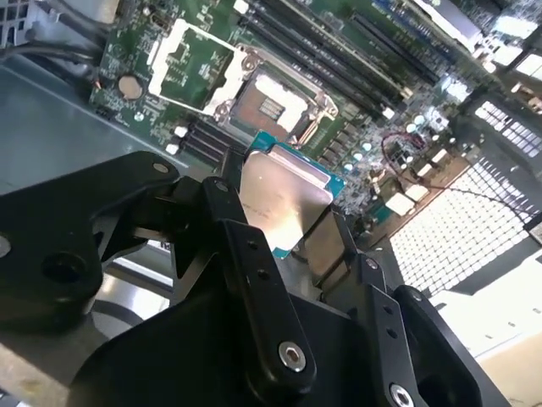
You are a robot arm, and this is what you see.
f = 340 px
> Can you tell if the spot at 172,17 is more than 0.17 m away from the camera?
yes
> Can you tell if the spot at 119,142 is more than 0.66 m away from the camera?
no
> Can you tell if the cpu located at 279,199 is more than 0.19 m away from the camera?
no
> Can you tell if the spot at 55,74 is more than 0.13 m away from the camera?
yes
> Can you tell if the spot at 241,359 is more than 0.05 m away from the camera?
yes
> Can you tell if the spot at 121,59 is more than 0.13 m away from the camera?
yes
